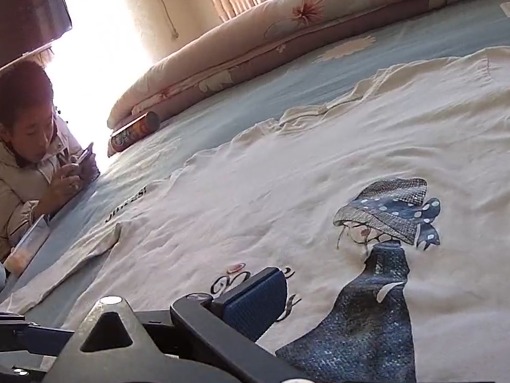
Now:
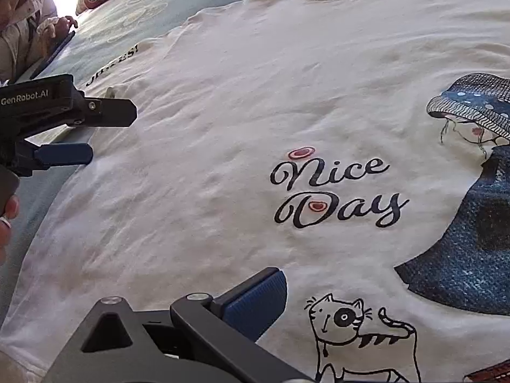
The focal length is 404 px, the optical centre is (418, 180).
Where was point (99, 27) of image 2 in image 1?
[122, 170]
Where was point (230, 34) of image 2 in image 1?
[215, 173]
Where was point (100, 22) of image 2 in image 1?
[124, 165]
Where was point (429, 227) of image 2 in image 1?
[308, 319]
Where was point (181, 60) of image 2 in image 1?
[175, 199]
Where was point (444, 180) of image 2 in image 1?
[332, 279]
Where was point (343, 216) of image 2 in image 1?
hidden
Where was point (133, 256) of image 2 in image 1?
hidden
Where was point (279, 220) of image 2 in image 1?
hidden
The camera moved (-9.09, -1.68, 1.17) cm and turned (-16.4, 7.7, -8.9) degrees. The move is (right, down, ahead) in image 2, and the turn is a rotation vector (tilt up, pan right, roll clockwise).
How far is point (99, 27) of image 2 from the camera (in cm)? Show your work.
In image 1: (122, 170)
Lens distortion: too large to triangulate
Depth ~ 58.7 cm
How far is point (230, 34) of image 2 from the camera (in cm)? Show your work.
In image 1: (215, 173)
Lens distortion: too large to triangulate
Depth ~ 37.3 cm
